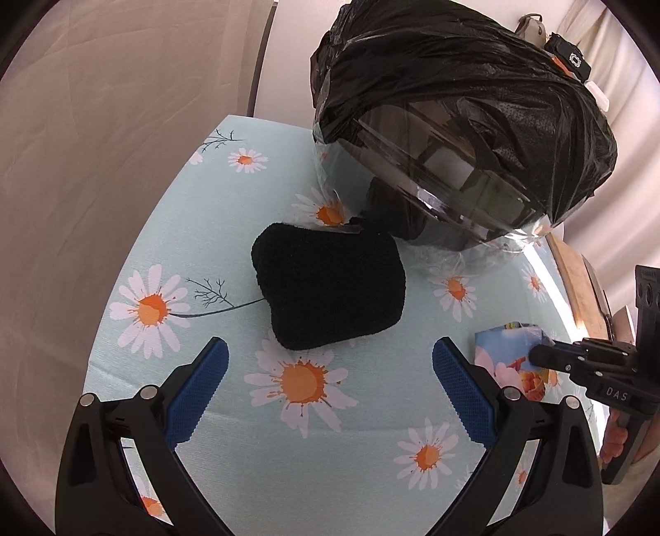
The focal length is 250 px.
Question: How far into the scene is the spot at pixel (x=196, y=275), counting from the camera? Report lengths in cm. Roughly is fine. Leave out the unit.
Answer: 15

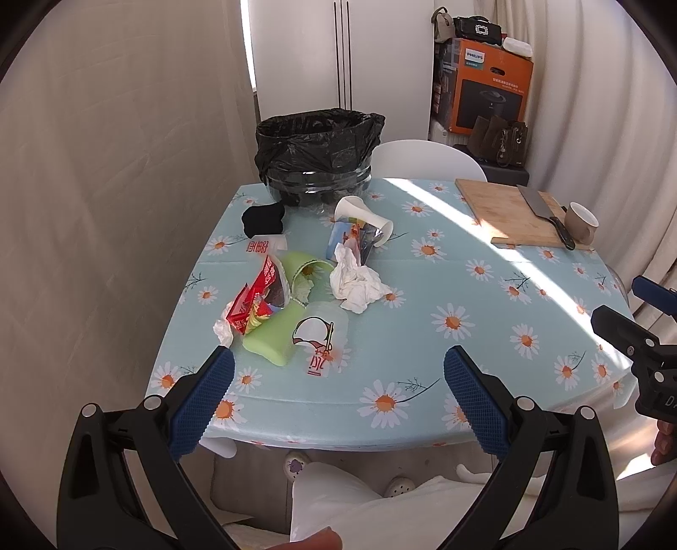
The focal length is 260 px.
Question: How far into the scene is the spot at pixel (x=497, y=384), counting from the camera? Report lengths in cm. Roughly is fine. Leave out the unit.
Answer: 8

